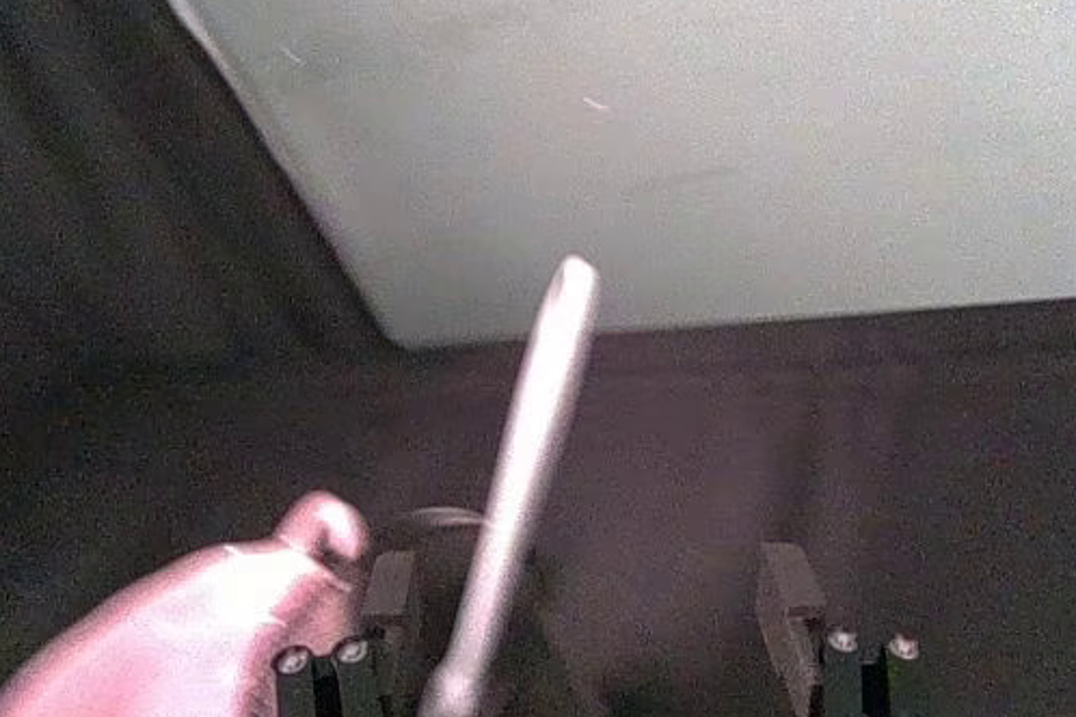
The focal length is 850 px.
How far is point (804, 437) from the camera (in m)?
0.375
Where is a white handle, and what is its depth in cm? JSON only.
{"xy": [558, 348], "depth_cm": 21.7}
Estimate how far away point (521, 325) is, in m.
0.989
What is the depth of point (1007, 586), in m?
0.288
